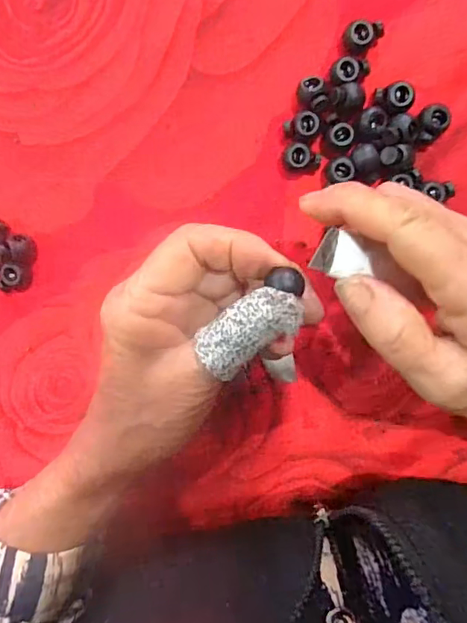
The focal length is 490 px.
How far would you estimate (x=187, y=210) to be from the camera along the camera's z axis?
10.39 inches

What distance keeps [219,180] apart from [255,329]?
0.344 feet

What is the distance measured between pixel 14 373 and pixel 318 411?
171 mm

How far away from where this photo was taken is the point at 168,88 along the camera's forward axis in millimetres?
252

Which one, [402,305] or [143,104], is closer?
[402,305]

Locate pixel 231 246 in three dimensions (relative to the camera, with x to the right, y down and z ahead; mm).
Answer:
(-1, -26, 194)

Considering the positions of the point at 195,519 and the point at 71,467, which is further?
the point at 195,519

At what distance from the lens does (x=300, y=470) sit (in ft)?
0.899

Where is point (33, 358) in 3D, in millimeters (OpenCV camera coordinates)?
(-113, 26, 275)

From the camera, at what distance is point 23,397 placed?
0.912 ft

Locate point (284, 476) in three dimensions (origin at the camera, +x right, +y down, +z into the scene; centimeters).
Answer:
(2.8, 9.0, 27.5)

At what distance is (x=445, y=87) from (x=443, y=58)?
0.015 m

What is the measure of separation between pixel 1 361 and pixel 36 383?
0.023 metres

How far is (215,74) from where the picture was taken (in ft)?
0.821

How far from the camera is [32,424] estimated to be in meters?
0.281

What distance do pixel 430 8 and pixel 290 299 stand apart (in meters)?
0.178

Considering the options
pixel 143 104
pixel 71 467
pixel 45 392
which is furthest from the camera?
pixel 45 392

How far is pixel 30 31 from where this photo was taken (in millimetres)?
245

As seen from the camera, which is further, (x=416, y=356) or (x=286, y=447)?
(x=286, y=447)

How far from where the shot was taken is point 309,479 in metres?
0.274

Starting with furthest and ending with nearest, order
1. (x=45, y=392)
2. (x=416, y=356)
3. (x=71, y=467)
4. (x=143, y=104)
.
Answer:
1. (x=45, y=392)
2. (x=143, y=104)
3. (x=71, y=467)
4. (x=416, y=356)

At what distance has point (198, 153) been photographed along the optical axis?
258 millimetres
